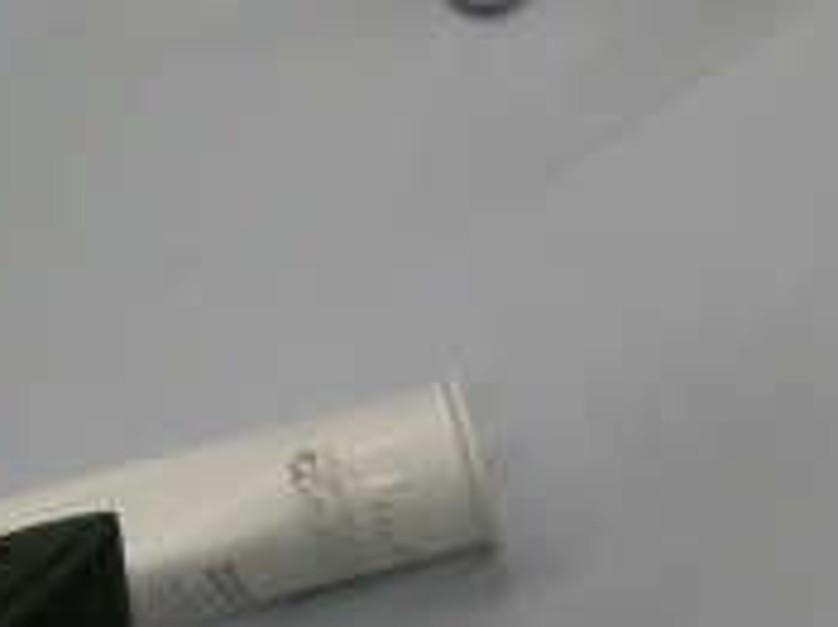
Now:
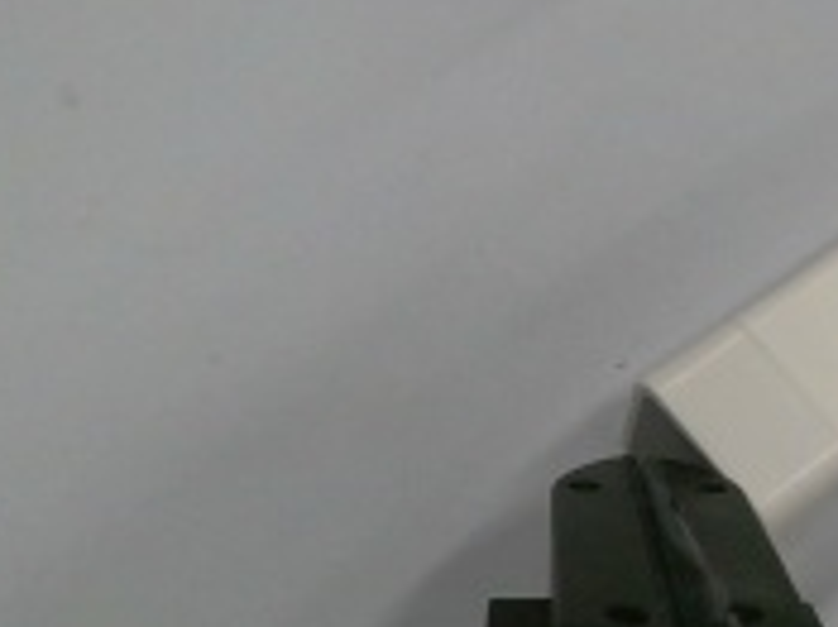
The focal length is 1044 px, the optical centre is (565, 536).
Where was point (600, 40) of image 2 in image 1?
[537, 231]
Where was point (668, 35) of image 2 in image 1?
[587, 226]
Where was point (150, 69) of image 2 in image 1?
[217, 258]
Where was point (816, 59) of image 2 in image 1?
[697, 240]
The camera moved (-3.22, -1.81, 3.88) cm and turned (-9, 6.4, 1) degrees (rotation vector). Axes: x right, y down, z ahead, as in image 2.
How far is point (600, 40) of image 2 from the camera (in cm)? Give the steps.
In image 1: (537, 231)
Lens distortion: small
Without the rotation = (537, 231) rotated by (9, -6.4, -1) degrees = (407, 40)
Parallax in x = 407 - 600 = -193 px
Pixels from centre = 407 - 565 = -158 px
Depth = (focal length · move right - pixels from centre · move ahead) / parallax = (1044 · (-3.22) - (-158) · 3.88) / (-193) = (-3361.68 - (-613.04)) / (-193) = -2748.64 / (-193) = 14.2 cm
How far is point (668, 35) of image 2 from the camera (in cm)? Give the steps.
In image 1: (587, 226)
Lens distortion: small
Without the rotation = (587, 226) rotated by (9, -6.4, -1) degrees = (460, 36)
Parallax in x = 460 - 668 = -208 px
Pixels from centre = 460 - 565 = -105 px
Depth = (focal length · move right - pixels from centre · move ahead) / parallax = (1044 · (-3.22) - (-105) · 3.88) / (-208) = (-3361.68 - (-407.4)) / (-208) = -2954.28 / (-208) = 14.2 cm
